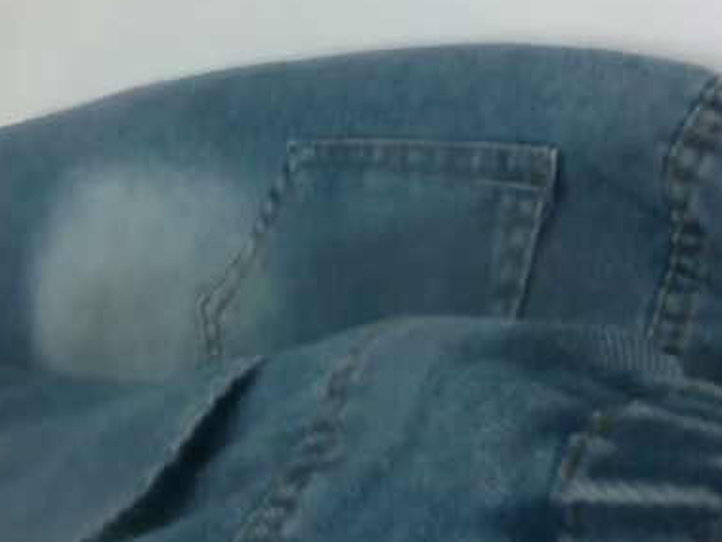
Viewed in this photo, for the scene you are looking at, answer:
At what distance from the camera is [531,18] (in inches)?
13.81

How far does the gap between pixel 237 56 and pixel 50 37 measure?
15.2 cm

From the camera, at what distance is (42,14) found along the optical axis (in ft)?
1.866

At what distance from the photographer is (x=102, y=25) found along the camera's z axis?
52.7 centimetres

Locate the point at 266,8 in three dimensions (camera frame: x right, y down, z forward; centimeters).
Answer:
(-3.6, -9.9, 44.4)

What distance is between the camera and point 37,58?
565 mm

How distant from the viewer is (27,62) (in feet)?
1.872

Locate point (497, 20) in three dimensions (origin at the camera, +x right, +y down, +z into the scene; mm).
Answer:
(41, -75, 360)

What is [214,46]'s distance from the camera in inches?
18.21

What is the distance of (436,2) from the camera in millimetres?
380

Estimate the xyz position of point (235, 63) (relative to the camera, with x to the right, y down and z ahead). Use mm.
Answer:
(-48, -80, 451)

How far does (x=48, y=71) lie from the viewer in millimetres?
554

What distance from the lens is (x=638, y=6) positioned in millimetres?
324
